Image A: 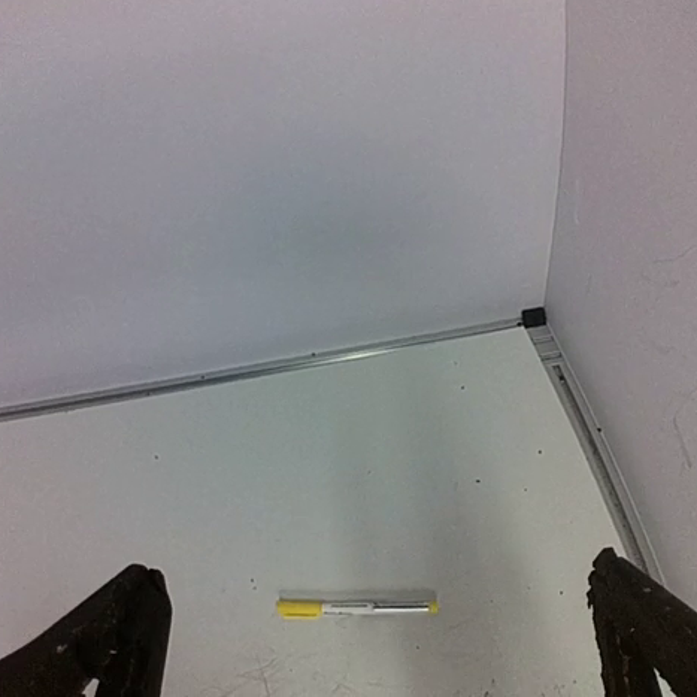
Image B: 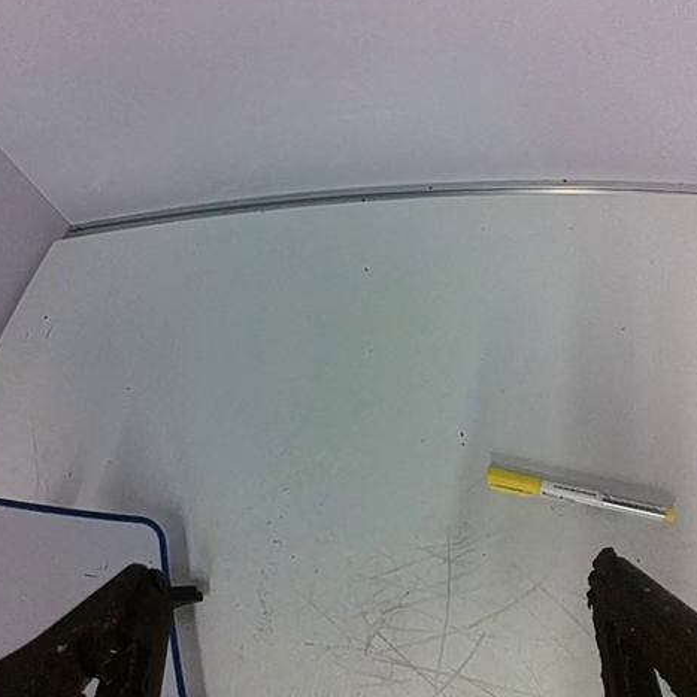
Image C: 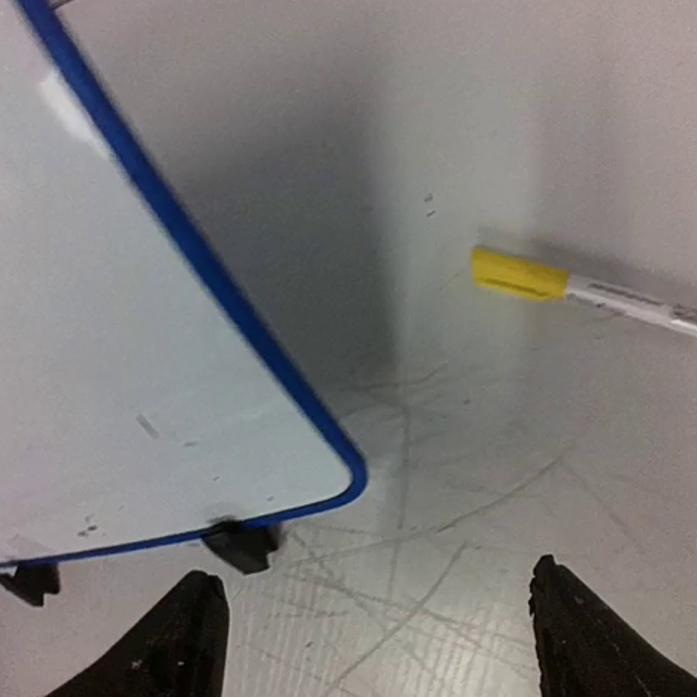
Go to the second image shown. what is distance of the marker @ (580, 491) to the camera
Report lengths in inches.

13.3

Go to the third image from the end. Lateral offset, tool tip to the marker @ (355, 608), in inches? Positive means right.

-0.7

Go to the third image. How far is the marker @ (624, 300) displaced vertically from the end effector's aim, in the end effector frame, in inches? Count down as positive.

-0.6

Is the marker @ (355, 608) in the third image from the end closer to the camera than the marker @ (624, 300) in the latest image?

No.

